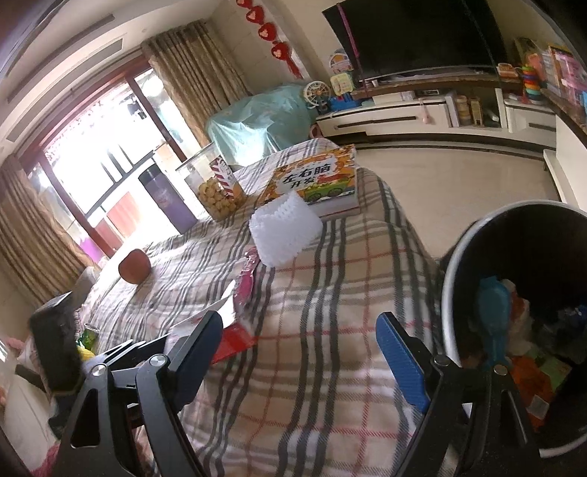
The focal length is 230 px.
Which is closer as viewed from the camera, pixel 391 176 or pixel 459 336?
pixel 459 336

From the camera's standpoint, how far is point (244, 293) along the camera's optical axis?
0.783ft

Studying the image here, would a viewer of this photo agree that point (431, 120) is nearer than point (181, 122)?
Yes

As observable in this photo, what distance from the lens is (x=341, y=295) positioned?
0.598 feet

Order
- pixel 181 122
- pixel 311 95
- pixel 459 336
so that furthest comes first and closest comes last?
pixel 181 122 > pixel 311 95 > pixel 459 336

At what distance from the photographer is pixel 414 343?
0.079 metres

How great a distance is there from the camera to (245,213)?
17.15 inches

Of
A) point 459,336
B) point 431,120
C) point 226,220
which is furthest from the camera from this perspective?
point 431,120

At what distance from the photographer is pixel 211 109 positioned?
7.242ft

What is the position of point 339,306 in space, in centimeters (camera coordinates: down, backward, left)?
(5.3, -17.4, -3.6)

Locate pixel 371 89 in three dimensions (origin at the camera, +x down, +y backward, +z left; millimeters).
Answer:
(-1080, -1340, -555)

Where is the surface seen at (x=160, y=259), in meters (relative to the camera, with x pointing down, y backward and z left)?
(0.049, -0.509, 0.335)

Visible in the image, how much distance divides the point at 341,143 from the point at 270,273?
1.884m

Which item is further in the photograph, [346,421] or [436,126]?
[436,126]

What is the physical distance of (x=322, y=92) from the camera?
1.715 metres

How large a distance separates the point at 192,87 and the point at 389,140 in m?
2.107

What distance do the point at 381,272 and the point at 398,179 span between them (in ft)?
3.962

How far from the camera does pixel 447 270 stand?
0.133 m

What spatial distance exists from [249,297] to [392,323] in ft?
0.563

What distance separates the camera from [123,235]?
2.911 meters

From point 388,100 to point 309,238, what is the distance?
1.592 m

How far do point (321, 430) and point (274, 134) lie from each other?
6.167ft

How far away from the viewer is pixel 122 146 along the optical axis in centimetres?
267.8
